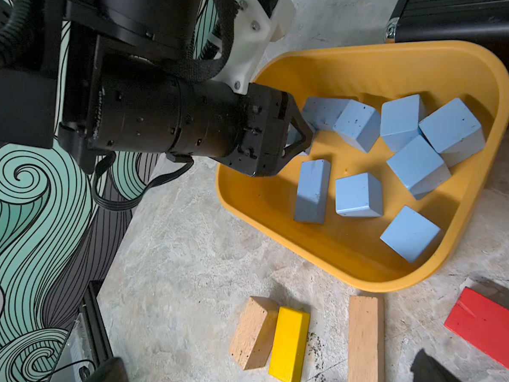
### Leave the leftmost of the two items and take the other. Which one gets taken, the close yellow block at (294, 321) or the brick at (416, 164)?
the brick

### Which way in the image should the brick at (416, 164) be dragged so it ends up nearer the close yellow block at (294, 321), left or right?
left

### Sliding the blue block at (359, 196) straight sideways out of the frame, which way is the longer trip, left or right?
left

